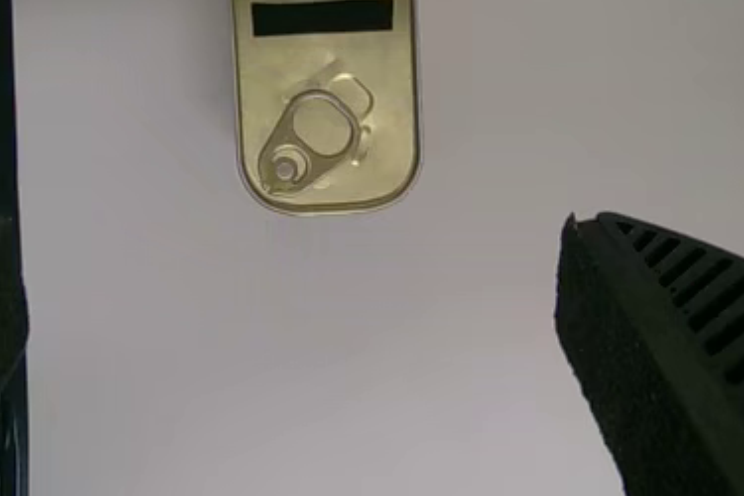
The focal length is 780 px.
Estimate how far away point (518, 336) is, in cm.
30.1
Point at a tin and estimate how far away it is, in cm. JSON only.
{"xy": [328, 42], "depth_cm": 23.7}
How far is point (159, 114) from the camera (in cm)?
27.6
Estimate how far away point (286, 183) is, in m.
0.237
